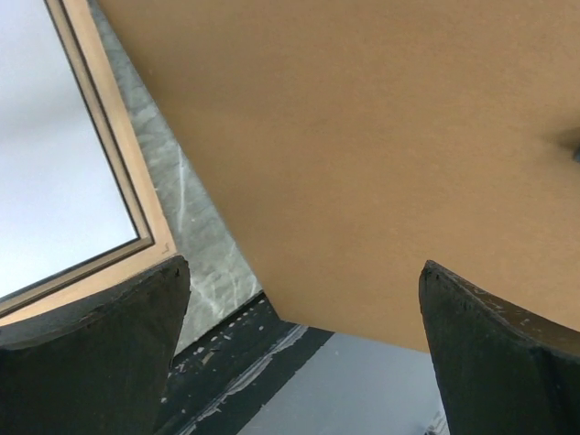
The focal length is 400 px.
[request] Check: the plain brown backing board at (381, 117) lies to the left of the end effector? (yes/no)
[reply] no
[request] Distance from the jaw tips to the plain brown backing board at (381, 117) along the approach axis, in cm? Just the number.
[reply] 10.6
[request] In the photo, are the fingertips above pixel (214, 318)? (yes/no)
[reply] yes
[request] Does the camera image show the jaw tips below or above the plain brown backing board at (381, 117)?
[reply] below
